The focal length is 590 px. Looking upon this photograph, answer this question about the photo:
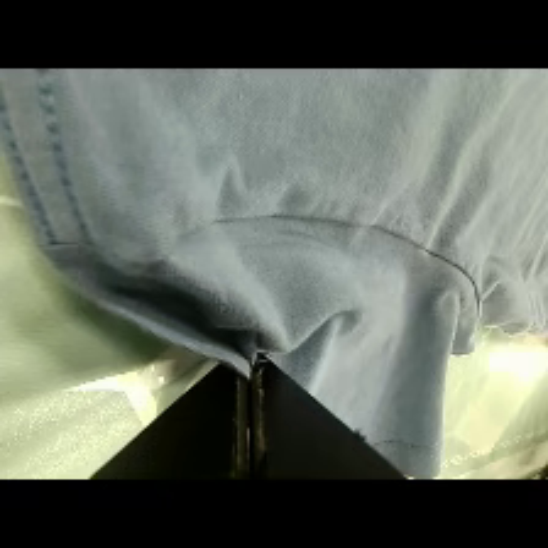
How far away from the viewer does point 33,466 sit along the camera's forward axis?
144 mm

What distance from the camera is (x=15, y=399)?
0.432 ft

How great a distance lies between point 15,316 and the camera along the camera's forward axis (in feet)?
0.401

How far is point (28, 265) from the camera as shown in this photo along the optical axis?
0.389 ft

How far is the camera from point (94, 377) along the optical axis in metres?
0.143

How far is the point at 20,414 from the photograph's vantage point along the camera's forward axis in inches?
5.30
